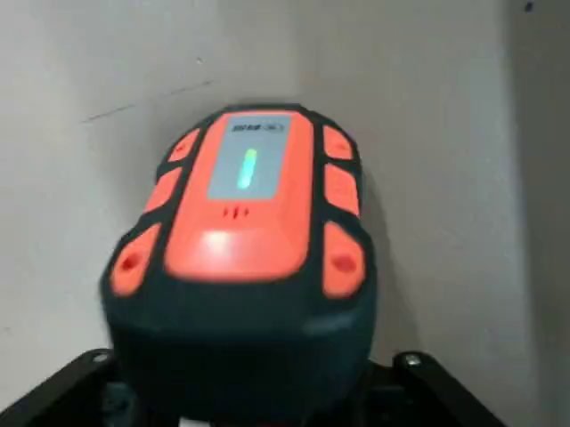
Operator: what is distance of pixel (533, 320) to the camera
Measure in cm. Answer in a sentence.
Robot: I'd say 18.4 cm.
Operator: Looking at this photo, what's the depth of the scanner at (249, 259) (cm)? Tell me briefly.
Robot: Roughly 7.7 cm.
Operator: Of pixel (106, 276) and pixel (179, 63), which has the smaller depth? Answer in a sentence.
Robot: Pixel (106, 276) is the nearer one.
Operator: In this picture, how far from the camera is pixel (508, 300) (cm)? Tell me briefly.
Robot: Approximately 18.1 cm.
